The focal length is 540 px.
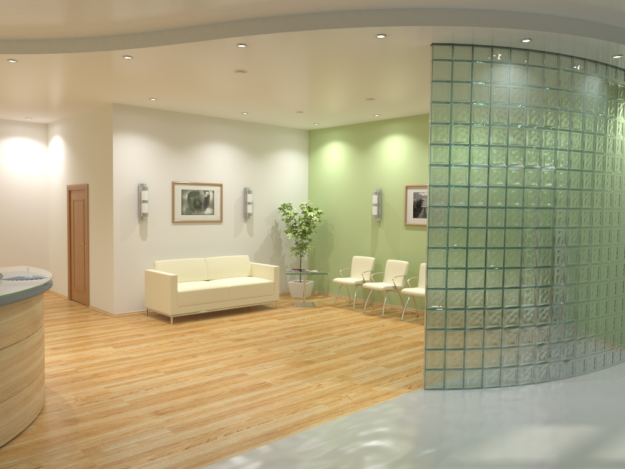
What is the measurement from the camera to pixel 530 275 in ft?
17.9

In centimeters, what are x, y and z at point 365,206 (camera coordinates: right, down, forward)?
(99, -53, 1005)

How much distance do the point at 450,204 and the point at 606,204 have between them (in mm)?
2047

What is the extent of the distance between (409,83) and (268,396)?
164 inches

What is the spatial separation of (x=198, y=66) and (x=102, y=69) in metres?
1.18

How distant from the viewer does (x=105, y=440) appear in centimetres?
410

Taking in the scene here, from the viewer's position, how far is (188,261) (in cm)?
904

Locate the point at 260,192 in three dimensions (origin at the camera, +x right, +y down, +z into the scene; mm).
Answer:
(-1002, -803, 10390)

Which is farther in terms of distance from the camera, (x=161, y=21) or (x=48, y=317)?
(x=48, y=317)

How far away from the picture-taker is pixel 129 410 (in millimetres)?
4711

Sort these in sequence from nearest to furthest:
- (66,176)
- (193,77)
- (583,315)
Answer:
(583,315) < (193,77) < (66,176)

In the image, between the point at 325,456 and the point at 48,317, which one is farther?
the point at 48,317

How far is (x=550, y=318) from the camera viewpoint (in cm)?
558

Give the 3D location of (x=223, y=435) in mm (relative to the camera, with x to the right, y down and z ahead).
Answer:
(-691, 1565, 4213)

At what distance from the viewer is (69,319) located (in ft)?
27.5

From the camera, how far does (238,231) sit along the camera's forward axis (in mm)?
10095

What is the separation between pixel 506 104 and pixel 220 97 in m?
4.20

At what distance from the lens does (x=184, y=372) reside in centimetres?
578

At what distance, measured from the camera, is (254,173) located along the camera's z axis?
1028cm

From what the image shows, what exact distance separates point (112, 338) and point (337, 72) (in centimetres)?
451

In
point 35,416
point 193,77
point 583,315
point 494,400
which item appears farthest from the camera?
point 193,77

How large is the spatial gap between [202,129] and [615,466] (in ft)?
25.5

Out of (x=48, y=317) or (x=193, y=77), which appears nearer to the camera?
(x=193, y=77)
